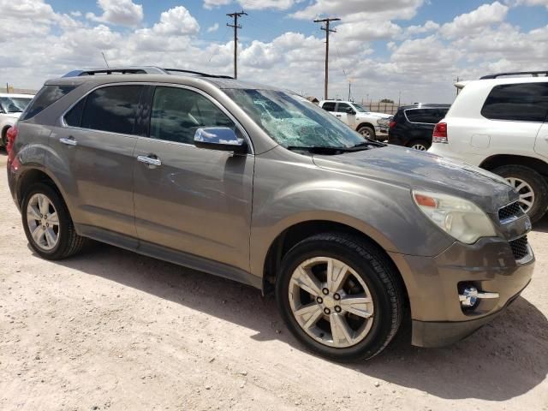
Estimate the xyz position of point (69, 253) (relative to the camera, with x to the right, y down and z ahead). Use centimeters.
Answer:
(-196, 46, 453)

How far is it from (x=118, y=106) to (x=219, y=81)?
952mm

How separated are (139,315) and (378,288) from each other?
1843 millimetres

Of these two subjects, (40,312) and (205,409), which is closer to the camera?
(205,409)

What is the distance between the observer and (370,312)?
109 inches

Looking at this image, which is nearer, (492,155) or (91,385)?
(91,385)

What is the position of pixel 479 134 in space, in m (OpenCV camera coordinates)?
(2.74, -0.94, 6.26)

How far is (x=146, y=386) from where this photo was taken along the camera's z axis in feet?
8.76

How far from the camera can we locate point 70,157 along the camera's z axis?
4.14 meters

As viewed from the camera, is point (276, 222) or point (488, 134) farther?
point (488, 134)

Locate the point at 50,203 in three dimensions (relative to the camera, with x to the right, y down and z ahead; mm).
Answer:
(-2100, -20, 4414)

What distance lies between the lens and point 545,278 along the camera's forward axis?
14.5 ft

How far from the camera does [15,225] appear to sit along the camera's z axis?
19.2 ft

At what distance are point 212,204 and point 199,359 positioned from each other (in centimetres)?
104

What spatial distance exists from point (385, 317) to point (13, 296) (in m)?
2.94

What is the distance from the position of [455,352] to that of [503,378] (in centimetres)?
36

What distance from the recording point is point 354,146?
147 inches

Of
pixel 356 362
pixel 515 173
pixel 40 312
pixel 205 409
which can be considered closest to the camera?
pixel 205 409

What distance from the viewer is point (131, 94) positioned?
12.9 feet

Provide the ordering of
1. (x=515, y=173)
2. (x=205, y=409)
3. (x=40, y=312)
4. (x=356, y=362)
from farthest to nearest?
(x=515, y=173), (x=40, y=312), (x=356, y=362), (x=205, y=409)

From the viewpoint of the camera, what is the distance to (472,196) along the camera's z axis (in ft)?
9.05

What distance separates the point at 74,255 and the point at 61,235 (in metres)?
0.35

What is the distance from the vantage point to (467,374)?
2887mm
